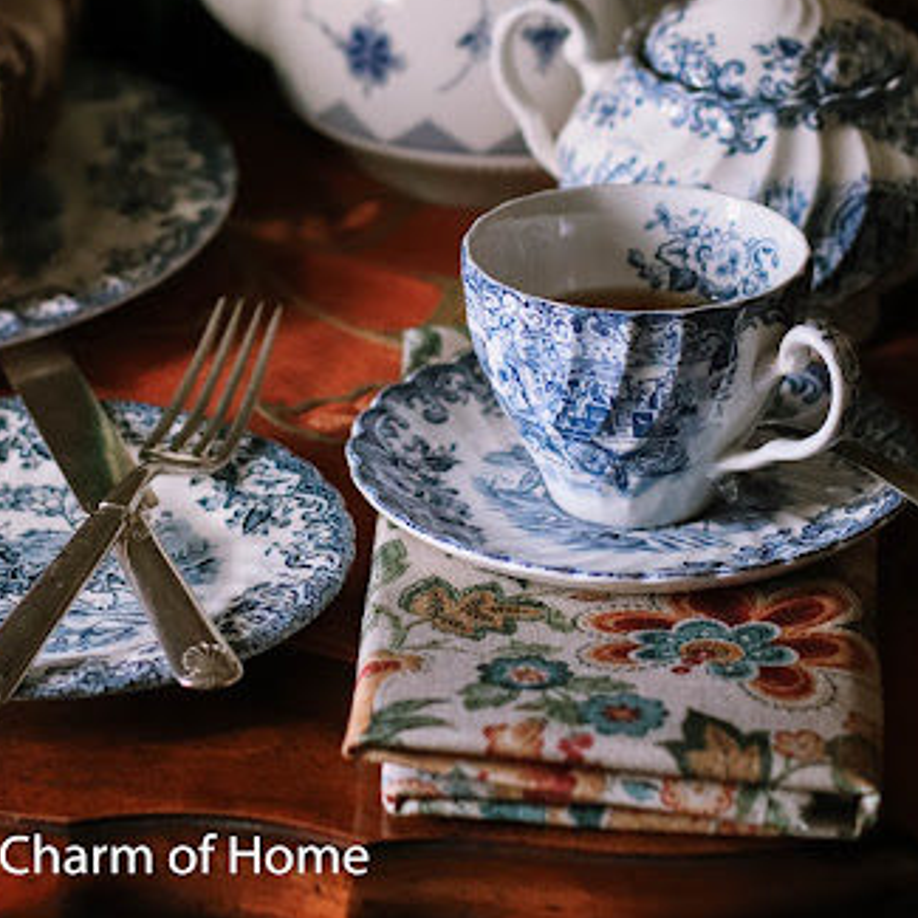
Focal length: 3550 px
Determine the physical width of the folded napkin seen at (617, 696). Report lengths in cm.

About 12.9 cm, judging by the image.

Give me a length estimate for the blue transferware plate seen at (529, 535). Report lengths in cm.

Estimated 14.2 cm.

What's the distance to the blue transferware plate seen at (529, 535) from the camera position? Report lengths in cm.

The blue transferware plate seen at (529, 535) sits about 93.5 cm away.

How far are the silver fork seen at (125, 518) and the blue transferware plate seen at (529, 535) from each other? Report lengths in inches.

Around 4.2 in.

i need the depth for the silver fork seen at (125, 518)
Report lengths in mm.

Somewhere near 943 mm.

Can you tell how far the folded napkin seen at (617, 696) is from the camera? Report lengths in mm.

It's 877 mm away.

